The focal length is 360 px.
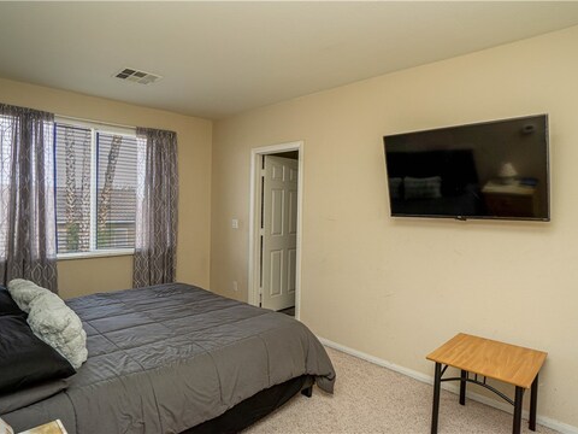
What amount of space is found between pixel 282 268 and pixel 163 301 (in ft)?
6.81

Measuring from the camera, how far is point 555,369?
2174 millimetres

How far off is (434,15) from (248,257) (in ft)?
10.8

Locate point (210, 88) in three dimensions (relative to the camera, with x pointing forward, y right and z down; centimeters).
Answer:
(364, -77, -127)

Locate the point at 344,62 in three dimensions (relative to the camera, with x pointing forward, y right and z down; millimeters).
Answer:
(2817, 451, -1230)

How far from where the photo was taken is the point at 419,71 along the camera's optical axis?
9.27 ft

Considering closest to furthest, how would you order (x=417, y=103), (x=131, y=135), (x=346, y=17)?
(x=346, y=17), (x=417, y=103), (x=131, y=135)

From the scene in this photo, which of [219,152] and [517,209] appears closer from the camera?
[517,209]

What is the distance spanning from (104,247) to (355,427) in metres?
3.38

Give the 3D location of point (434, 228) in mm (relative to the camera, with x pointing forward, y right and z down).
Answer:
(2769, 1162, 92)

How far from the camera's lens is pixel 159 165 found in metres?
4.52

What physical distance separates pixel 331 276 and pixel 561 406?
201 cm

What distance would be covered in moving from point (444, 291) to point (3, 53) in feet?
12.8

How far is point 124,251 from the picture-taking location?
4385 millimetres

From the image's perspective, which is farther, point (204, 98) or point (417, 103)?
point (204, 98)

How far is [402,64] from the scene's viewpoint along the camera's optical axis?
9.24 feet

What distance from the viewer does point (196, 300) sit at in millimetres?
3045

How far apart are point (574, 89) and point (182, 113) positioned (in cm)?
414

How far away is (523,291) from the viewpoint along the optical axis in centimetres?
231

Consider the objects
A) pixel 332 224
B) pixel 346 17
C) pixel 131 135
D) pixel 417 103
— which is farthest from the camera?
pixel 131 135

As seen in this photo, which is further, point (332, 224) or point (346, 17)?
point (332, 224)

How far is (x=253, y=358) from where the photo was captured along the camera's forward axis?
220cm

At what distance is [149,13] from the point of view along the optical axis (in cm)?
224
